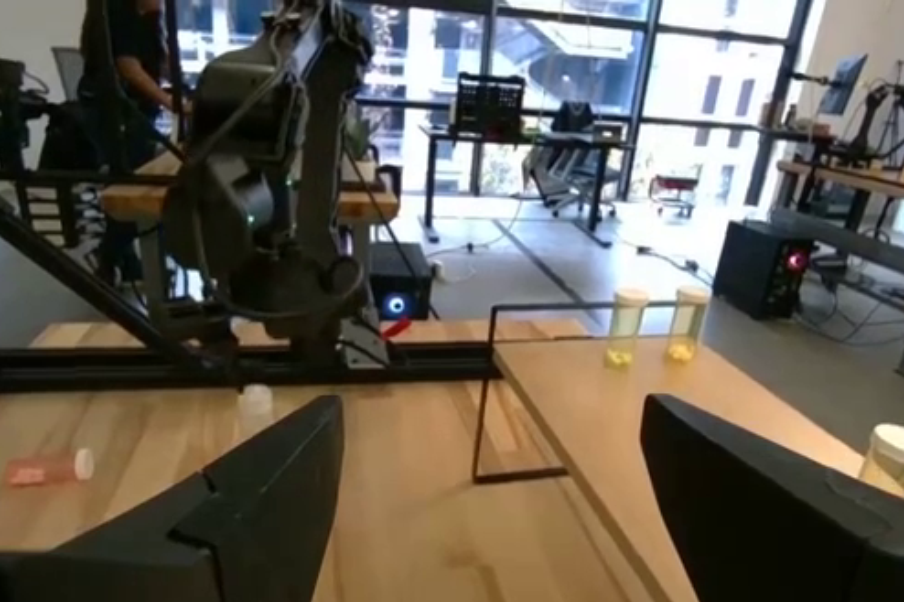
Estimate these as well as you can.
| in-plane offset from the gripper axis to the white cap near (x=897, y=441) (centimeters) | right 21 / down 10 |
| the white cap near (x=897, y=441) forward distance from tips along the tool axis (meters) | 0.15 |
